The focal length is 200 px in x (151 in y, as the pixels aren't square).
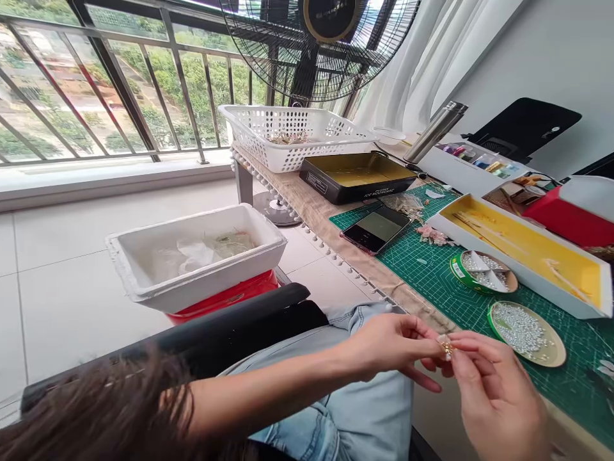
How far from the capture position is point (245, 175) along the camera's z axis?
2.164 feet

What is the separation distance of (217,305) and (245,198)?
43.6 cm

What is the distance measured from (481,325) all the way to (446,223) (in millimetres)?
236

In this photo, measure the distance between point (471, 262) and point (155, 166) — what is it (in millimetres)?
1745

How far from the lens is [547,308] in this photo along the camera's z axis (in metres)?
0.340

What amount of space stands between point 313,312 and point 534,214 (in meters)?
0.715

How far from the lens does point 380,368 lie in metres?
0.178

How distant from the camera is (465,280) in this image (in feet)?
1.101

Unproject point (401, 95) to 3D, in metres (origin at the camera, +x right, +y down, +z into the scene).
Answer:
(0.728, -1.377, 1.541)

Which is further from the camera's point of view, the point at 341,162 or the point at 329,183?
the point at 341,162

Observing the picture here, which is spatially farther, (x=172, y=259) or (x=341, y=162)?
(x=341, y=162)

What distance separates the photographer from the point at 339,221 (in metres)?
0.391

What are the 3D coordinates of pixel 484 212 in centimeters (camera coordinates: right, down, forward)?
(46.8, -6.2, 52.1)

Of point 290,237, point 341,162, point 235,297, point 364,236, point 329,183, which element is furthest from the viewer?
point 290,237

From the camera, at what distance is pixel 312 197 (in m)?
0.432

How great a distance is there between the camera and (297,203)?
429mm

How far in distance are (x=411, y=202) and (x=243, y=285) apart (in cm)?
50.5

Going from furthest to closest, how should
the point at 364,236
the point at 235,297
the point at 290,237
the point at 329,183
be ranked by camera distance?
the point at 290,237, the point at 235,297, the point at 329,183, the point at 364,236

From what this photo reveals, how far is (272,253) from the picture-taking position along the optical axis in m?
0.506

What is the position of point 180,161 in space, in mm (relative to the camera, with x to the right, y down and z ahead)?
(-859, -621, 1390)

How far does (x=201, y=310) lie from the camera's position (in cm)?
49.5

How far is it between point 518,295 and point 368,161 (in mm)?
504

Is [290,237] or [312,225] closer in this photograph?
[312,225]
